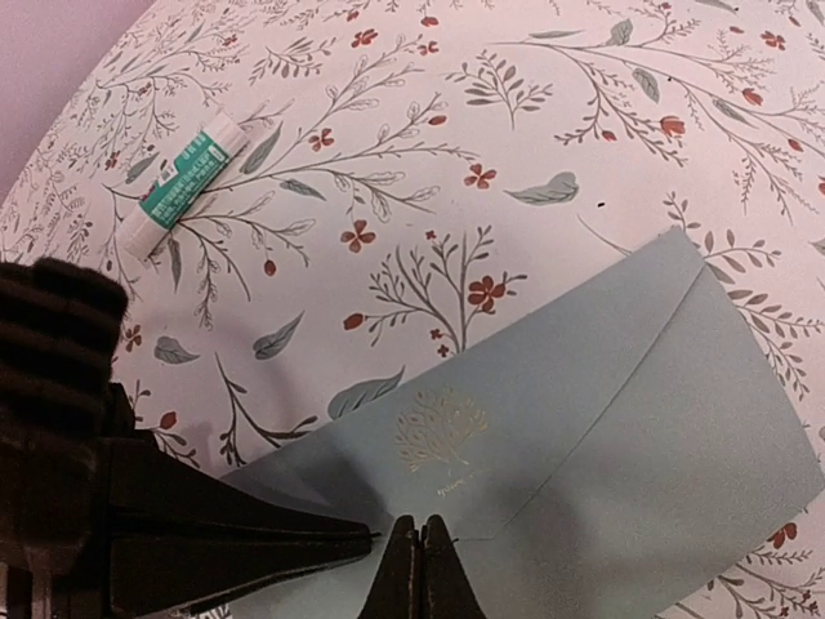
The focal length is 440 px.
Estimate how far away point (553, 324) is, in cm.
14.3
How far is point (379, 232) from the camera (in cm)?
17.3
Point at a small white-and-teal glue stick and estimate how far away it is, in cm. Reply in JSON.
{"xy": [182, 181], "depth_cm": 19.7}
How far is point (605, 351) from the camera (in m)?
0.135
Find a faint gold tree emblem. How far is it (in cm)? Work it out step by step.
Pixel: (442, 419)
Endpoints: (397, 434), (486, 422)
Size in pixels = √((486 − 397)² + (434 − 422)²) = 90 px
Real size ≈ 3.0 cm
Depth = focal length × real size ÷ size in pixels = 440 × 3.0 ÷ 90 = 14.7 cm
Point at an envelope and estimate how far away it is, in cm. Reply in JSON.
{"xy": [609, 450], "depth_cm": 12.5}
